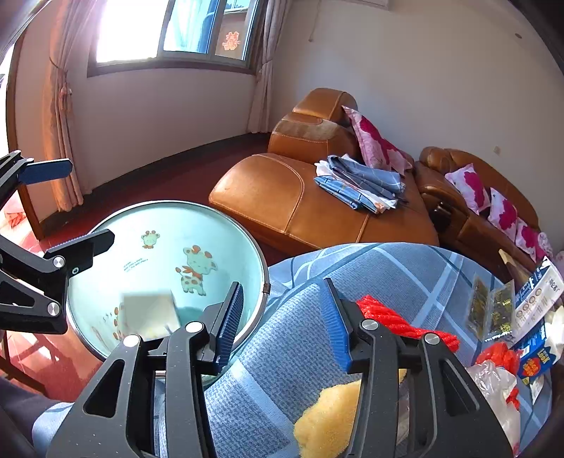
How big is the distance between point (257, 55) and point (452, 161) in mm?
2332

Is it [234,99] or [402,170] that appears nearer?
[402,170]

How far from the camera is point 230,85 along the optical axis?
1755mm

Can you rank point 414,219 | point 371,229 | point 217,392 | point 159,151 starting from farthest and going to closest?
point 159,151
point 414,219
point 371,229
point 217,392

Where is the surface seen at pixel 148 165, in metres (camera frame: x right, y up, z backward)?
(-1.005, 0.505, -1.409)

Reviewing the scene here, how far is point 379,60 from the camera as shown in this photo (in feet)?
5.33

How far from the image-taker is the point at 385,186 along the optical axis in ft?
2.83

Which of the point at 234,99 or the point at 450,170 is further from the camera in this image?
the point at 234,99

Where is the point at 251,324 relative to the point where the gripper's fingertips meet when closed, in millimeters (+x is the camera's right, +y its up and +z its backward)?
(-23, -38, -32)

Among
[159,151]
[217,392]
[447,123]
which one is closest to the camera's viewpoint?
[217,392]

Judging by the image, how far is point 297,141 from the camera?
1065 mm

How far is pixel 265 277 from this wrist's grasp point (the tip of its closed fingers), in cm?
7.8

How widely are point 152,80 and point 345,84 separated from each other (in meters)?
1.95

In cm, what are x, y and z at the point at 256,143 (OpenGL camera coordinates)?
(-27.1, 104.3, -244.0)

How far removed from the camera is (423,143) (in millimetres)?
1886

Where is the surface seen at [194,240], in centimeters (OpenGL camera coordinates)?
(-12.0, -1.3, -29.3)

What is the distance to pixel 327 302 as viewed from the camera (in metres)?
0.10

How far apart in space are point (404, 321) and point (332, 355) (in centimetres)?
5.9

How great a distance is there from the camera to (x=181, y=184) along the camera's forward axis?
1.47 m

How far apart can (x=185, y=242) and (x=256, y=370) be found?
225 millimetres

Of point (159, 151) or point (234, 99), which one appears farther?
point (234, 99)

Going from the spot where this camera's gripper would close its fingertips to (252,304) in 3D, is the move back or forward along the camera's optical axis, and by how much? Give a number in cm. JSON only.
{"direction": "forward", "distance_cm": 5.8}

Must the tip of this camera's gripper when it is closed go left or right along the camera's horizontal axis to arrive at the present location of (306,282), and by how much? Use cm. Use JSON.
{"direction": "right", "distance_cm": 2.4}

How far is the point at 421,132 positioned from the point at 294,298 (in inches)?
100.35

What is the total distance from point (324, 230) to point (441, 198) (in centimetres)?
123.7

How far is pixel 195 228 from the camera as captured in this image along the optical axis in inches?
11.00

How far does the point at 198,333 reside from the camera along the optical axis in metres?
0.07
